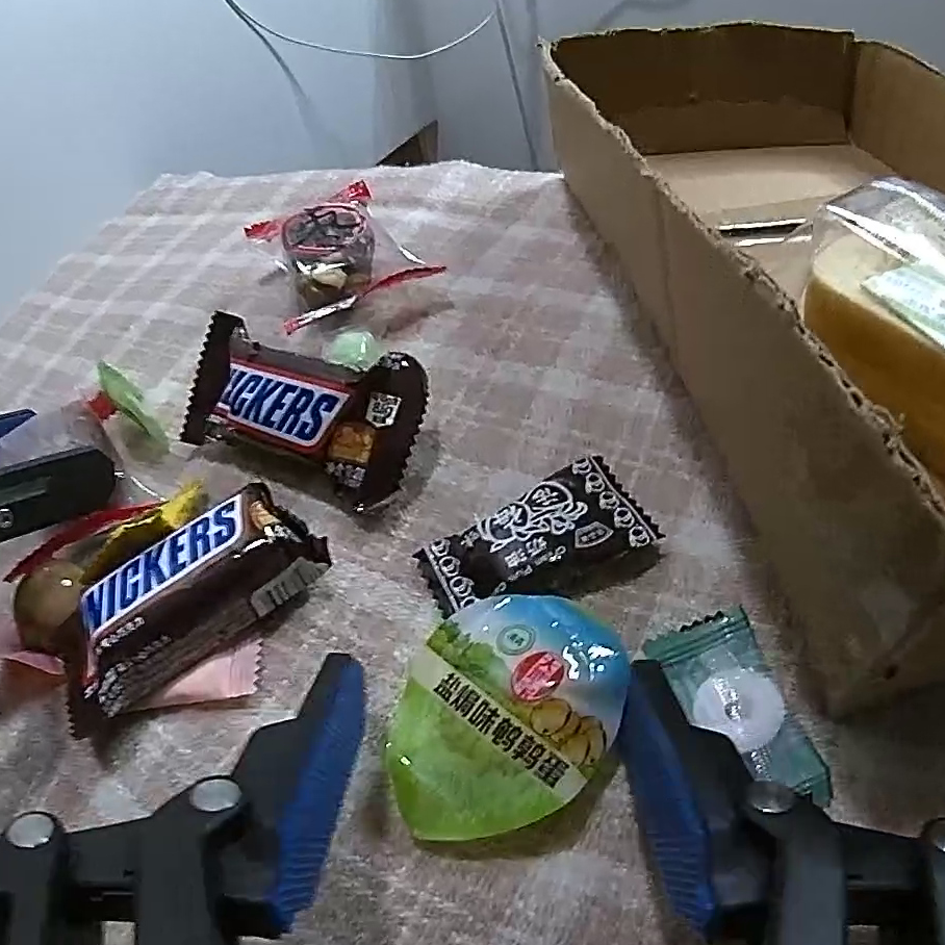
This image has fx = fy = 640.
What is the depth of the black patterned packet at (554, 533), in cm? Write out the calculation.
True size ≈ 5.0 cm
Endpoints: (434, 595), (629, 495)
Size in the image = √((629 - 434)² + (595 - 495)²) = 219 px
Depth = focal length · true size / size in the image = 640 · 5.0 / 219 = 14.6 cm
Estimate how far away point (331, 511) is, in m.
0.17
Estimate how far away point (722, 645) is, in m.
0.12
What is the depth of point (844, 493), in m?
0.09
